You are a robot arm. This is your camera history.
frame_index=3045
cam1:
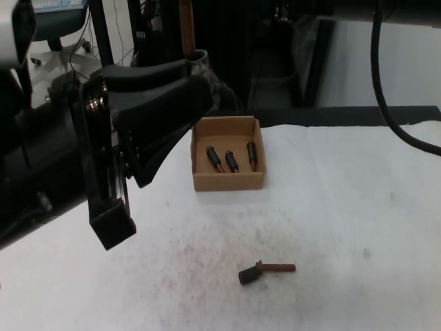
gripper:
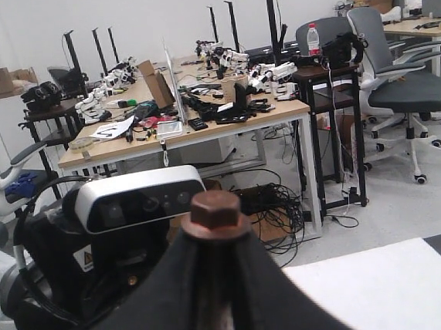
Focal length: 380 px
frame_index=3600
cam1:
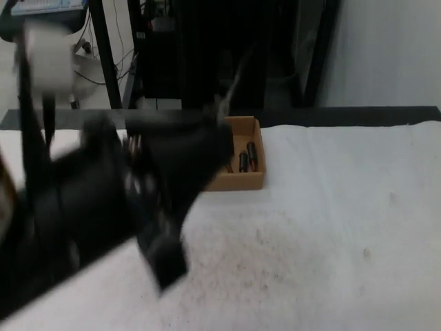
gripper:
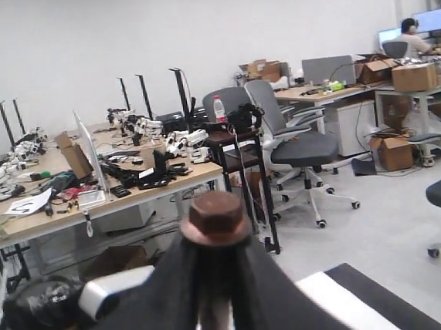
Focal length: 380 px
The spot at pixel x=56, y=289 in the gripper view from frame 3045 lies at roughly 0.3m from the camera.
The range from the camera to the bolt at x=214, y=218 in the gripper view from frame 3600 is 0.1m.
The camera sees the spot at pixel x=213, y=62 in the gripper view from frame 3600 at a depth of 4.7m.
